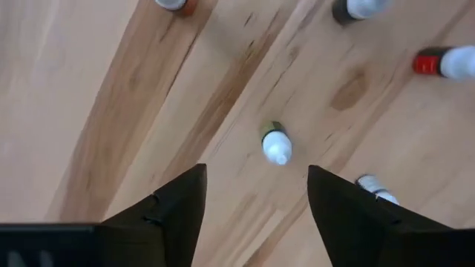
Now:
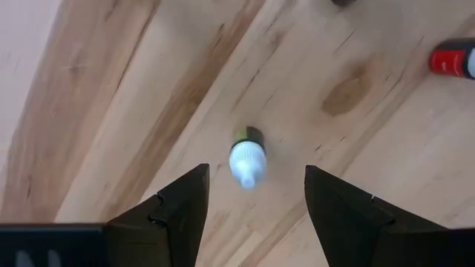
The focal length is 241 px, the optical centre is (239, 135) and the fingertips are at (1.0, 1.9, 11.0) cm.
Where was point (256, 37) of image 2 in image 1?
[278, 50]
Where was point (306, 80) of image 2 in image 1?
[318, 83]
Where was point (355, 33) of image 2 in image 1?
[356, 45]
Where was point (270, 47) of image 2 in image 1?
[289, 58]
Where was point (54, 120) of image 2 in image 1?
[114, 122]
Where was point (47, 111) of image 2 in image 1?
[109, 114]
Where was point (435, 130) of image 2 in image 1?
[422, 119]
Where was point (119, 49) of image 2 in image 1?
[170, 62]
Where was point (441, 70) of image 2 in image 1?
[422, 72]
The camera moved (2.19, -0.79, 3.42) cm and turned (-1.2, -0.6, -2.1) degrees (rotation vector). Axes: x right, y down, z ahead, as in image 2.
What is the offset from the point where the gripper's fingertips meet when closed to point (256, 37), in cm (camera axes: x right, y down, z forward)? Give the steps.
Same point in image 1: (278, 50)
Lens distortion: small
Corrected for the turn = (278, 50) rotated by (1.2, 0.6, 2.1) degrees = (284, 46)
Parallax in x = 284 - 256 = 28 px
Pixels from centre = 284 - 239 = 45 px
Depth = (focal length * move right - pixels from centre * move ahead) / parallax = (241 * 2.19 - 45 * 3.42) / 28 = (527.79 - 153.9) / 28 = 373.89 / 28 = 13.4 cm
Right of the camera = (x - centre x) * depth / focal length = (256 - 239) * 13.4 / 241 = 0.9 cm
Down from the camera = (y - centre y) * depth / focal length = (37 - 135) * 13.4 / 241 = -5.4 cm
From the fingertips = (right, down, depth) - fingertips = (0.9, -5.4, 13.4) - (1.0, 1.9, 11.0) = (-0.1, -7.3, 2.4) cm
Between the fingers? no
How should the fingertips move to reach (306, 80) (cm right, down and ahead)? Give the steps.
Same point in image 1: (318, 83)
Lens distortion: small
Corrected for the turn = (318, 83) rotated by (1.2, 0.6, 2.1) degrees = (323, 81)
Parallax in x = 323 - 306 = 17 px
Pixels from centre = 323 - 239 = 84 px
Depth = (focal length * move right - pixels from centre * move ahead) / parallax = (241 * 2.19 - 84 * 3.42) / 17 = (527.79 - 287.28) / 17 = 240.51 / 17 = 14.1 cm
Right of the camera = (x - centre x) * depth / focal length = (306 - 239) * 14.1 / 241 = 3.9 cm
Down from the camera = (y - centre y) * depth / focal length = (80 - 135) * 14.1 / 241 = -3.2 cm
From the fingertips = (right, down, depth) - fingertips = (3.9, -3.2, 14.1) - (1.0, 1.9, 11.0) = (2.9, -5.1, 3.1) cm
Between the fingers? no
